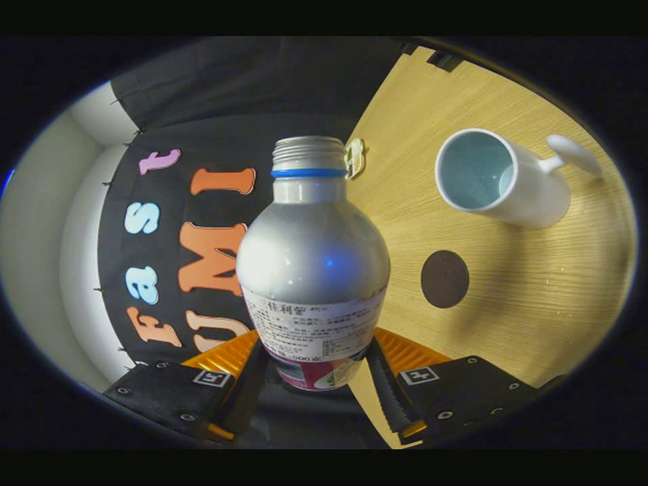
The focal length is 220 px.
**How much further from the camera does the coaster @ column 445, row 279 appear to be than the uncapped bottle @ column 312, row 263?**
The gap is 0.146 m.

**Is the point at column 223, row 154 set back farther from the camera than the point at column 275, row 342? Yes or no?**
yes

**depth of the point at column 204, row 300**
Maybe 0.600 m.

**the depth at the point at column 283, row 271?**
Roughly 0.071 m.

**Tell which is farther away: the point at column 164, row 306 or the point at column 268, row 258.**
Farther: the point at column 164, row 306

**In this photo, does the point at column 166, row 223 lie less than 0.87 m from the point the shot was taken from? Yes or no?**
yes

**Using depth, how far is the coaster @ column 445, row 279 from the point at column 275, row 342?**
Best guess: 0.203 m.

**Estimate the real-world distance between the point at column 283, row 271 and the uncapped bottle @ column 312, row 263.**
I get 0.010 m.

